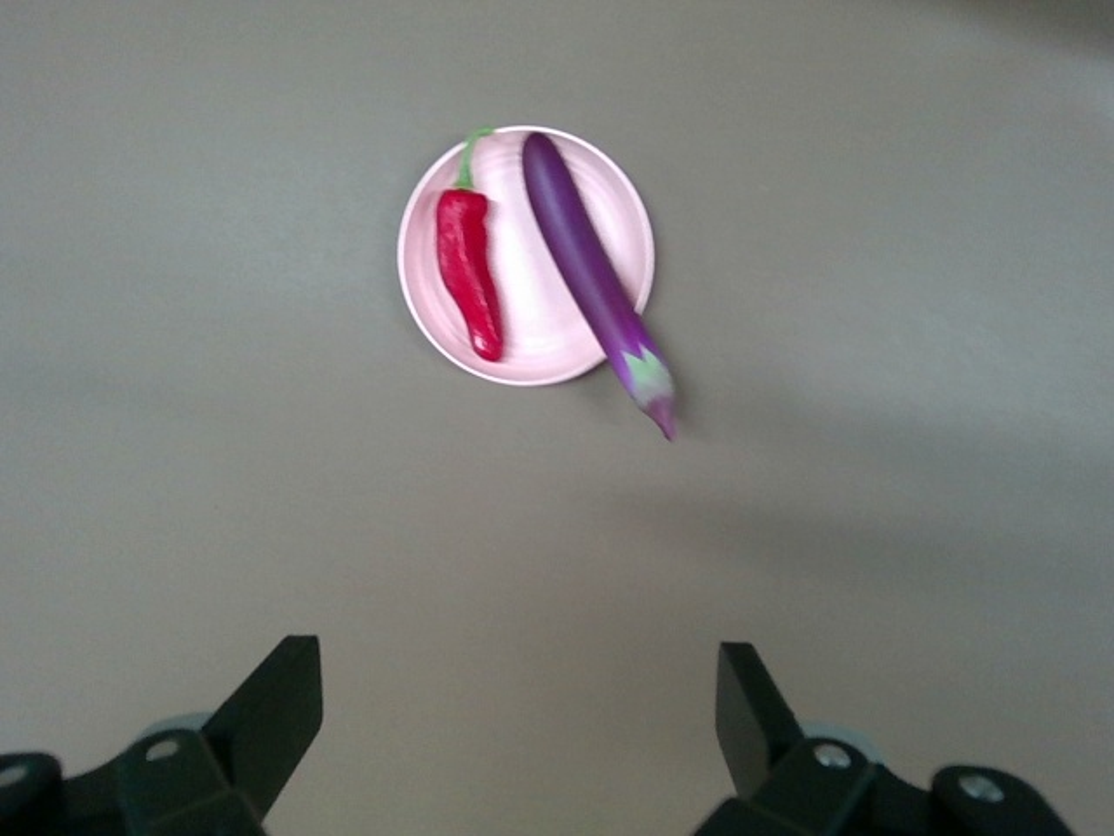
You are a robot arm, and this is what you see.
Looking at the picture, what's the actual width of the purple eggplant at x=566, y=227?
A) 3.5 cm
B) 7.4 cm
A)
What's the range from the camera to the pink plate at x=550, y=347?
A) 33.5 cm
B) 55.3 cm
B)
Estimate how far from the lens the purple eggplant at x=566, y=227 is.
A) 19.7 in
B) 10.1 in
A)
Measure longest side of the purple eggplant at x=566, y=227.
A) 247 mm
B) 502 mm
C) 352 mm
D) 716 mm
A)
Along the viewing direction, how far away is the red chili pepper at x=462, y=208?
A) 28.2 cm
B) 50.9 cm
B)
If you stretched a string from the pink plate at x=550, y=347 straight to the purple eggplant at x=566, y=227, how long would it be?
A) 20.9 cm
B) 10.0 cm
B)
